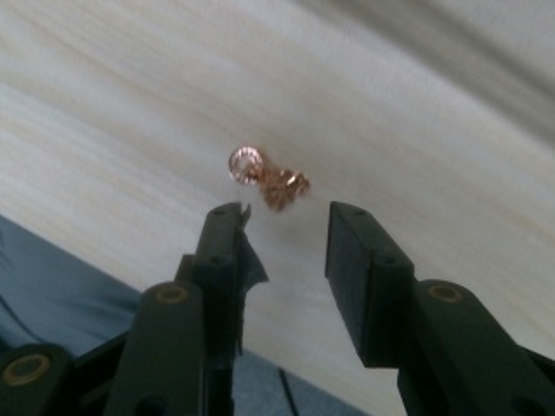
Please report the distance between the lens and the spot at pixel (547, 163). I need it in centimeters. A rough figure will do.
About 12 centimeters from the camera.

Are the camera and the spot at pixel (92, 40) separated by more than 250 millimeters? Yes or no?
No.

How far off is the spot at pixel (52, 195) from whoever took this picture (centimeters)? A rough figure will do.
Somewhere near 13 centimeters.

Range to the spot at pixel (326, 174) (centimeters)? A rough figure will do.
The camera is 13 centimeters from the spot at pixel (326, 174).

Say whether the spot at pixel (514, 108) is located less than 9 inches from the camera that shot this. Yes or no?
Yes.

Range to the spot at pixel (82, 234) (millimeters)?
Roughly 138 millimeters from the viewpoint.

